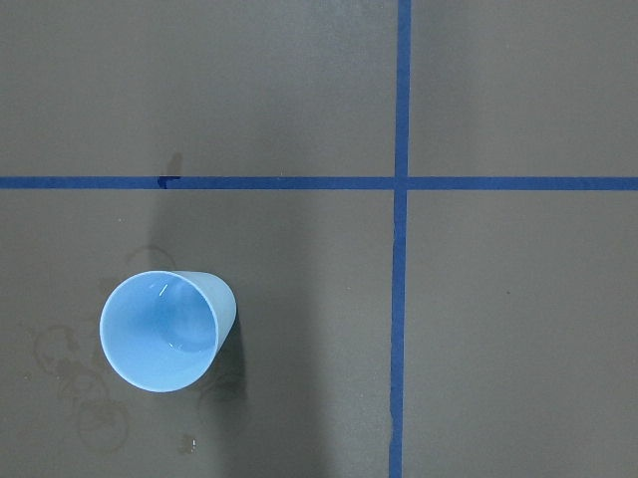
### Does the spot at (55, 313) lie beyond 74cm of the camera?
No.

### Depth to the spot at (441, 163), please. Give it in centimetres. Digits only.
35.1

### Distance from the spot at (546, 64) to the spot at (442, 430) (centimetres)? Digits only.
29.0

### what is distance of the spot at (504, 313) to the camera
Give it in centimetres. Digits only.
35.1

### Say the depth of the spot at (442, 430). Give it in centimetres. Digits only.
35.8

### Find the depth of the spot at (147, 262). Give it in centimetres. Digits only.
37.3

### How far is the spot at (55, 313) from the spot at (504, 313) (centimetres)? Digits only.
36.1

